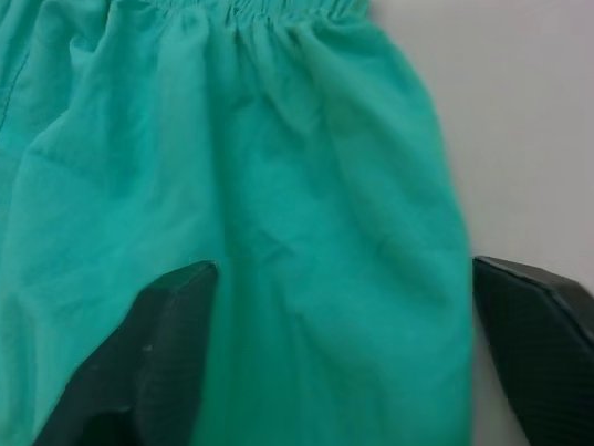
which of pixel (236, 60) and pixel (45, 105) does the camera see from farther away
That's pixel (45, 105).

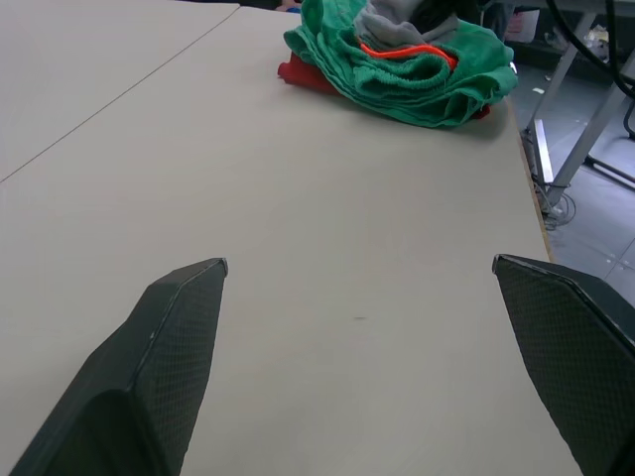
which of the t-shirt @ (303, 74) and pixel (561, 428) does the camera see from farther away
That's the t-shirt @ (303, 74).

